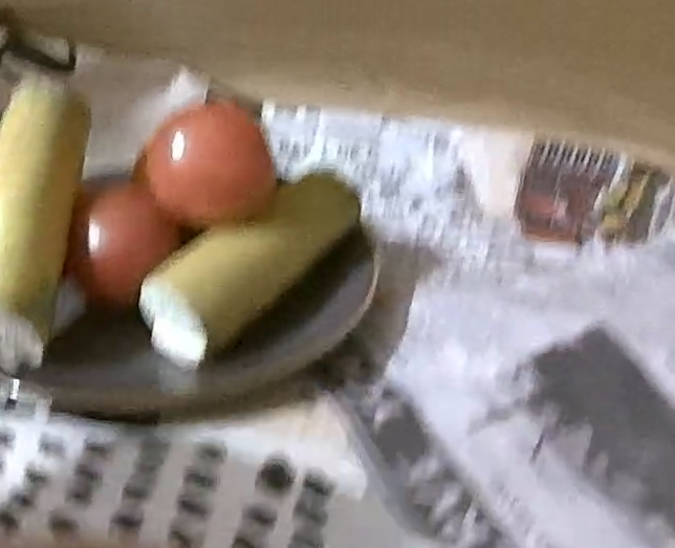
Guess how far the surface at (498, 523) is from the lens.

about 18.6 centimetres

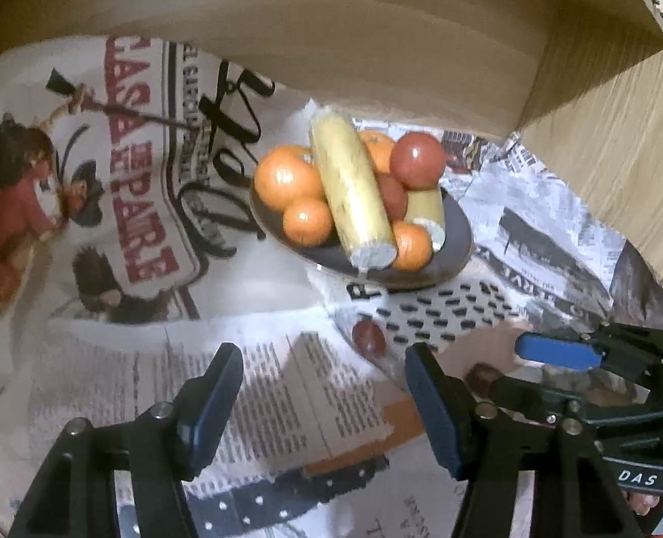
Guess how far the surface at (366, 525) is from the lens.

about 10.3 centimetres

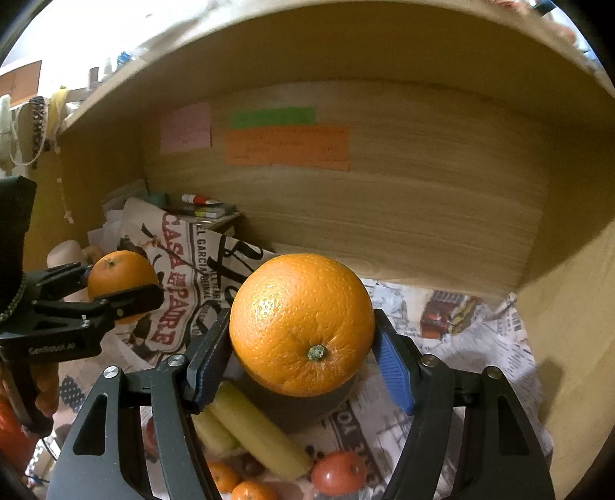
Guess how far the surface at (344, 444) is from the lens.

about 17.8 centimetres

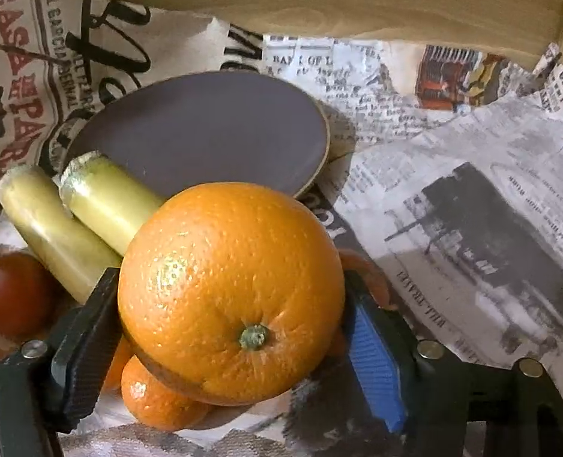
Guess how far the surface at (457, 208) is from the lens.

about 22.1 centimetres

